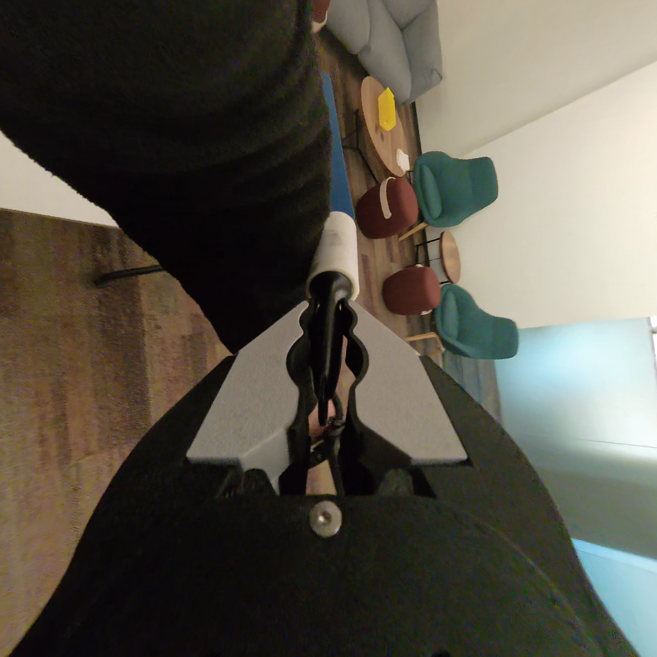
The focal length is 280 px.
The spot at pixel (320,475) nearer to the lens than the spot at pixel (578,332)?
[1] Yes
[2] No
[1]

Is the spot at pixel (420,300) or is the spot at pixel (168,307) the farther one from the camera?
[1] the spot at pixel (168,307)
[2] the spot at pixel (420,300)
[2]

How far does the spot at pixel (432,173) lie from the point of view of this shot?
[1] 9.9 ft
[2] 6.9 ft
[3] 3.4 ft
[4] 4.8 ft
[1]

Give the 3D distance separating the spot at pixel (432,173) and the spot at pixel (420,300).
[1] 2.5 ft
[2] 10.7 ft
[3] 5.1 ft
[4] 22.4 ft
[3]

